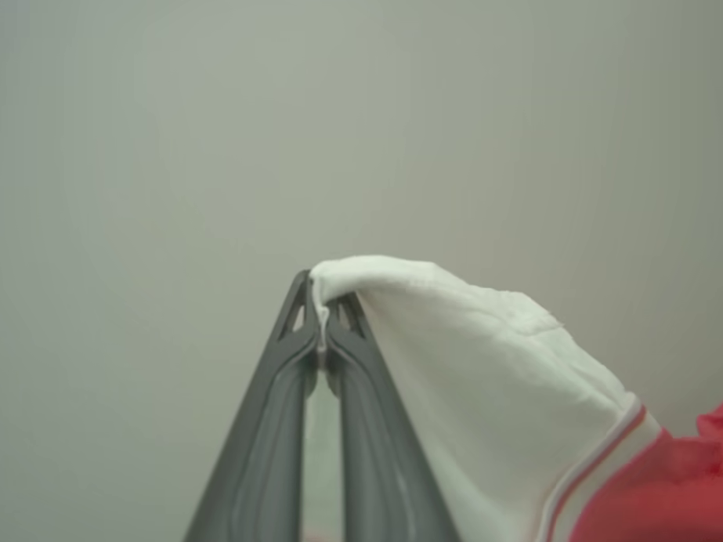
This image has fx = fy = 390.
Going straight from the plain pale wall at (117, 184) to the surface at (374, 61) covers 10.8 inches.
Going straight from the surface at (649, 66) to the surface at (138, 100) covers 20.7 inches.
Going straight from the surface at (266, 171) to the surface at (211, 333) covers 6.0 inches.
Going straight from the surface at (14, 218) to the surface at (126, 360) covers 7.8 inches.
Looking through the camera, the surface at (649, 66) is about 16.6 inches away.
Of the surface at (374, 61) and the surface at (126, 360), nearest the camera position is the surface at (126, 360).
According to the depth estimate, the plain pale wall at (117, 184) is 12.8 inches from the camera.
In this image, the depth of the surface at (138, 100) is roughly 13.3 inches.
